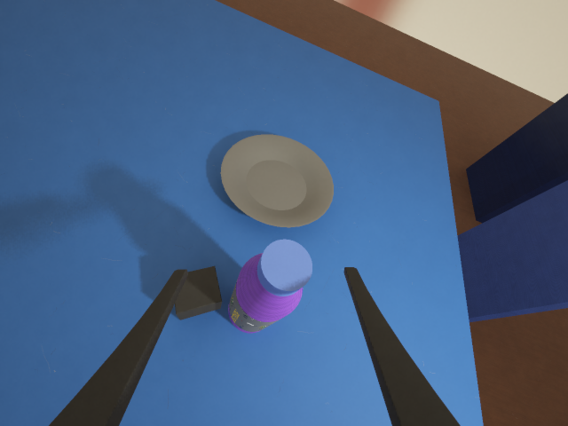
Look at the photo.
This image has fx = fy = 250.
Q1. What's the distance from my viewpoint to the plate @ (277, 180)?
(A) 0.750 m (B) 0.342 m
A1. (B)

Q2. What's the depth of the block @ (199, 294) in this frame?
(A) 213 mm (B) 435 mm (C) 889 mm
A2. (A)

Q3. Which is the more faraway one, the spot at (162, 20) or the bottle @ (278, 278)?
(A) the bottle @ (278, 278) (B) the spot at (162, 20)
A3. (B)

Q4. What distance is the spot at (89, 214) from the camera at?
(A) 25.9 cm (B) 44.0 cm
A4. (A)

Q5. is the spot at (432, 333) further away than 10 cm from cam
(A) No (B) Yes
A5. (B)

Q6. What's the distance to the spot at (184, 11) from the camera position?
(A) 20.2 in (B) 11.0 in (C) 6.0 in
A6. (A)

